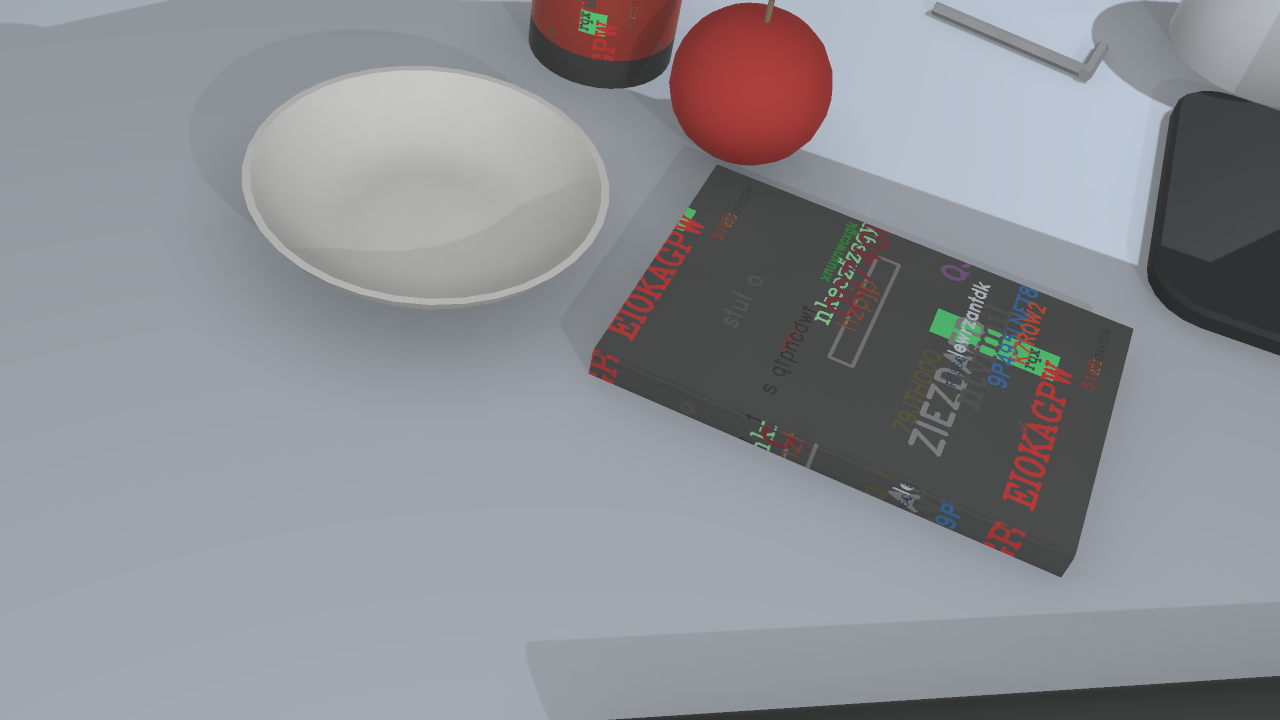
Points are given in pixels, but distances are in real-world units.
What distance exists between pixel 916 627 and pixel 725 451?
0.292ft

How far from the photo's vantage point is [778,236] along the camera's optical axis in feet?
1.773

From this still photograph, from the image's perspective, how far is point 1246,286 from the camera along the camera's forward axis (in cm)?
56.7

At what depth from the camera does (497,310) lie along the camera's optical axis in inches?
20.02

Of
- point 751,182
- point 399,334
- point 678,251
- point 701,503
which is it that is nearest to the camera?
point 701,503

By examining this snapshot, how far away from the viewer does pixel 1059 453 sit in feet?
1.588

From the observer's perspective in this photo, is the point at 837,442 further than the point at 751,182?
No

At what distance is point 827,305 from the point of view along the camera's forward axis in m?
0.518

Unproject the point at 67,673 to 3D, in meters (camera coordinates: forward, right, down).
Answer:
(0.388, -0.163, 0.089)

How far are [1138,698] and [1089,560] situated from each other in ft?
0.236

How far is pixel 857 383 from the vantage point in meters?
0.493

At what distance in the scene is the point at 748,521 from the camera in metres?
0.460

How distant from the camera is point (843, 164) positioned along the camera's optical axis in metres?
0.599

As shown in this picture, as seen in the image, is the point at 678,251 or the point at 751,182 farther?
the point at 751,182

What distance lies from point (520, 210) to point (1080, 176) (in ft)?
0.852

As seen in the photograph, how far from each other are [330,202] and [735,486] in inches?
7.64

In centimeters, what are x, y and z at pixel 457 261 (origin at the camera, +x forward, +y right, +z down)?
(51.7, -6.9, -3.7)
